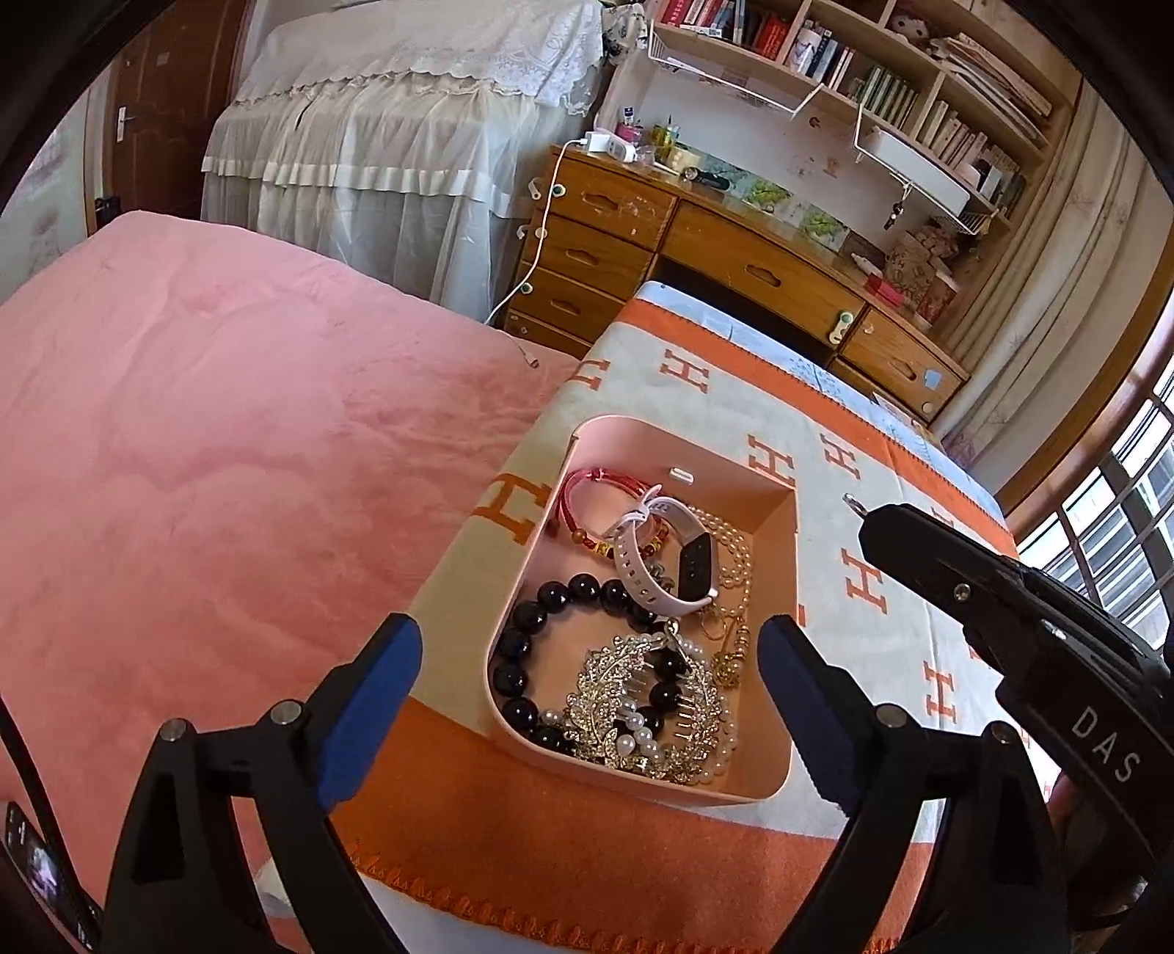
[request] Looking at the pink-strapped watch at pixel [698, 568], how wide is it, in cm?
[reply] 5.9cm
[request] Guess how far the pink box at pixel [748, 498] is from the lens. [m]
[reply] 0.260m
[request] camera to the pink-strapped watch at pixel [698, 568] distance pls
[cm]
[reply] 22.6cm
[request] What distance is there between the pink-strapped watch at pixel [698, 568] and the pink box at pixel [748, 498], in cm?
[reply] 6.3cm
